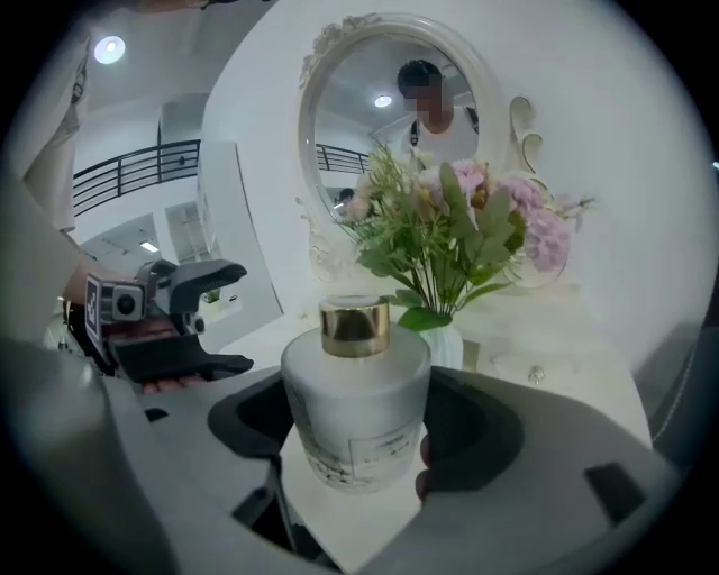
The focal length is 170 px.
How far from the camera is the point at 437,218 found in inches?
5.36

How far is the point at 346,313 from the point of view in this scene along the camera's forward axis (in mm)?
62

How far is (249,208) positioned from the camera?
1.017 m

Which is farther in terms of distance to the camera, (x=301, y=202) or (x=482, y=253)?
(x=301, y=202)

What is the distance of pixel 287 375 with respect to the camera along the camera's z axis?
6.5cm

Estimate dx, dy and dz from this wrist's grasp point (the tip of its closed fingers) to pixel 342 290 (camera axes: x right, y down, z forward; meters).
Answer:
(-0.050, -0.038, 0.456)

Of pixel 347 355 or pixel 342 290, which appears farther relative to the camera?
pixel 342 290

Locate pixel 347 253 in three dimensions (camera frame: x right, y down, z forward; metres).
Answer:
(-0.033, -0.092, 0.474)

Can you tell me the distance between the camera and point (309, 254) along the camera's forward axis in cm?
61.7

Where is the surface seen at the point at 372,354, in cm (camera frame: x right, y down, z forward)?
(0.5, 2.7, 6.5)

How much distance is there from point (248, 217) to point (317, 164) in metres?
0.903

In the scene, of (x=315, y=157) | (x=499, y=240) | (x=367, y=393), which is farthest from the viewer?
(x=315, y=157)

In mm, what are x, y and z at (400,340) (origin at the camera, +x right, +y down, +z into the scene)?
(19, 26, 76)

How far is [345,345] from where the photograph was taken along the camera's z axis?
0.205 feet

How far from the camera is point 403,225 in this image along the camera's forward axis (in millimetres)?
160

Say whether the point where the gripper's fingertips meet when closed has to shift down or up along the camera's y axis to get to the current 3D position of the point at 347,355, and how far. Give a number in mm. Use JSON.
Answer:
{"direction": "up", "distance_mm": 26}

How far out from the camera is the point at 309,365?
0.208ft

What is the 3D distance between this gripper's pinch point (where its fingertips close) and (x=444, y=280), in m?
0.127

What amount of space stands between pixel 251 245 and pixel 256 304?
43.5 cm

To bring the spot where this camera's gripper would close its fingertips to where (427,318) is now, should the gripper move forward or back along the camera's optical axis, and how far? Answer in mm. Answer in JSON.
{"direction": "forward", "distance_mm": 68}

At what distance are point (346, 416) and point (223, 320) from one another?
1.279 m

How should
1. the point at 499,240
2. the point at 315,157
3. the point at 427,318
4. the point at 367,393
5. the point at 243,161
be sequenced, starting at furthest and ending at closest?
the point at 243,161
the point at 315,157
the point at 427,318
the point at 499,240
the point at 367,393

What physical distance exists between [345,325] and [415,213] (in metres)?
0.132

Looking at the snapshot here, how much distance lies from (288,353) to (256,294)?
1.275 meters

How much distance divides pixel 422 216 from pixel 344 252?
0.351 m

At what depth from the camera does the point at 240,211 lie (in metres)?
1.021

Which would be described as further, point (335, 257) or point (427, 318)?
point (335, 257)
